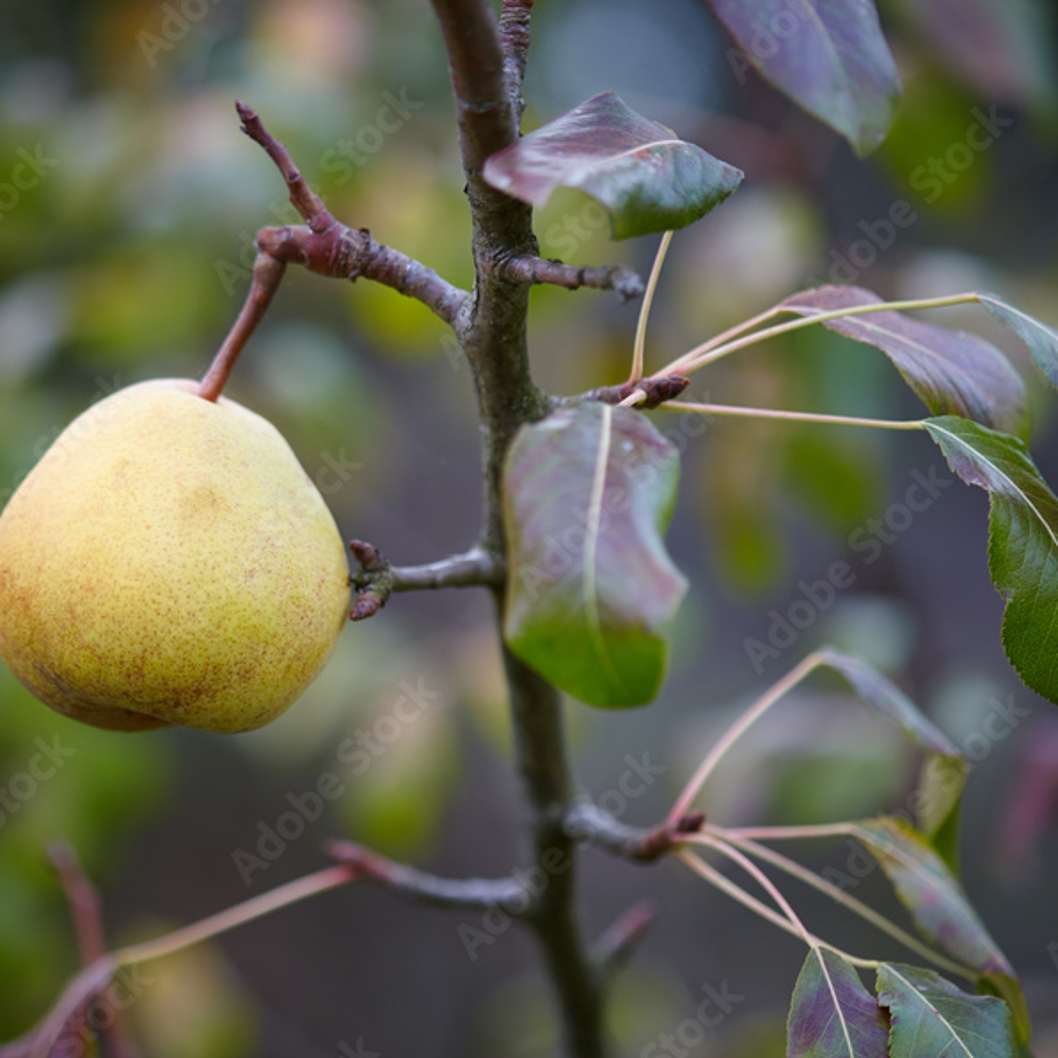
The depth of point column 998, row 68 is 0.43 m.
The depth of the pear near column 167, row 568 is 0.23 m.
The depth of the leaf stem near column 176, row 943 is 0.29 m.
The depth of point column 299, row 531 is 0.24 m.
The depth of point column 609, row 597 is 0.19 m.
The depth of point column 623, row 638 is 0.19 m.
